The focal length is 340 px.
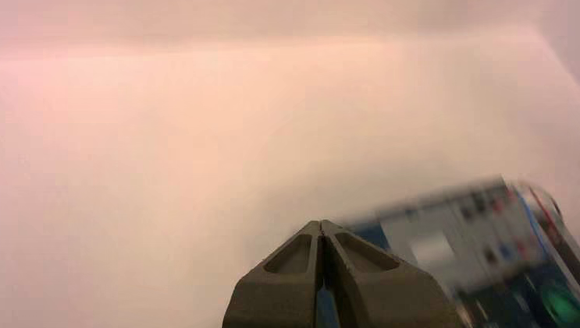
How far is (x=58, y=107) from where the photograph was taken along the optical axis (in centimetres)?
49.2

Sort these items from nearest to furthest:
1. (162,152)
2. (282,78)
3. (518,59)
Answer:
(162,152) < (282,78) < (518,59)

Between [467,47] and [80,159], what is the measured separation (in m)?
0.730

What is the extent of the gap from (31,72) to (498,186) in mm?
683

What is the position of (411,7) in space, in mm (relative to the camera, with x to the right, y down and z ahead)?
(229, -295, 637)

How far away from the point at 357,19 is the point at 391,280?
630 mm

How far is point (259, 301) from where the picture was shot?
75 mm

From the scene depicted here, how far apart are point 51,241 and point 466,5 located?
0.798 m

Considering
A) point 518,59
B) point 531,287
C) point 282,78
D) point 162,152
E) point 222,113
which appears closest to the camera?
point 531,287

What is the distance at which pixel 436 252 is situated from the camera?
37.3 cm

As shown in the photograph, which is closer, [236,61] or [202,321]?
[202,321]

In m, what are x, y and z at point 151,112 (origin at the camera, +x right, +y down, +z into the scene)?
(-0.206, -0.077, 0.510)

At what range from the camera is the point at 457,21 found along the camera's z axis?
2.272 feet

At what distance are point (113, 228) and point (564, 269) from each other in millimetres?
547

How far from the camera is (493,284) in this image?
1.193 ft

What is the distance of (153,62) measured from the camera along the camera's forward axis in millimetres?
556

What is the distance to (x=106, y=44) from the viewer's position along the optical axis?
1.808 feet

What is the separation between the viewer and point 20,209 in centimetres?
41.7

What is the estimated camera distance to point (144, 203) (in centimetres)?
44.1

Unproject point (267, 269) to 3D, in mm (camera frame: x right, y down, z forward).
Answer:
(-6, 29, 91)

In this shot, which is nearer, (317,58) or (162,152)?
(162,152)

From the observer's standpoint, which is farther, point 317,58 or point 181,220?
point 317,58

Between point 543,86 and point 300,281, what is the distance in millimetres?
799
